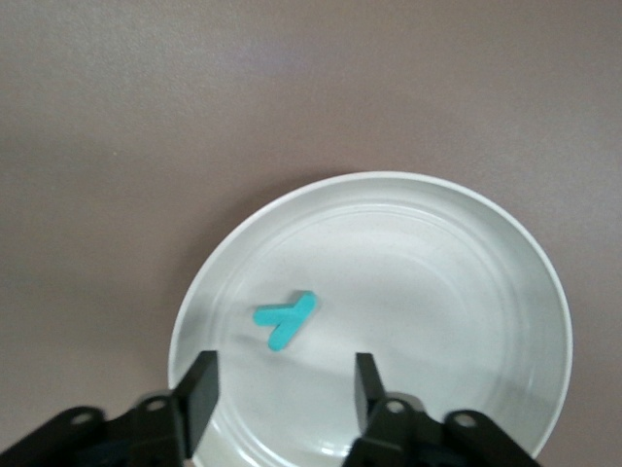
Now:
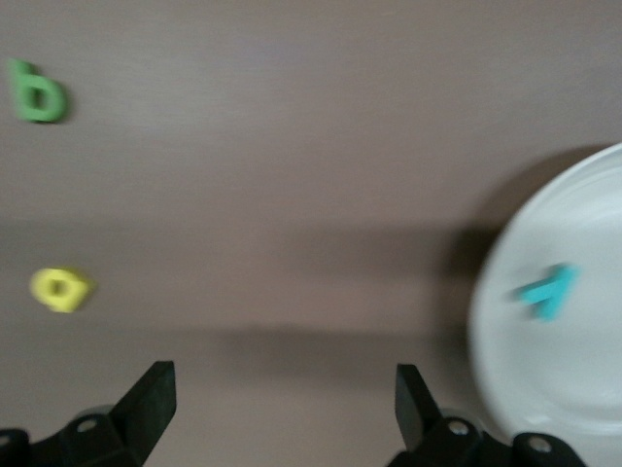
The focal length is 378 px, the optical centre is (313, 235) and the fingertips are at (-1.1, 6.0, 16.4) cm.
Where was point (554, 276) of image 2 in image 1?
[297, 302]
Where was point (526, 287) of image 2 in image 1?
[264, 307]
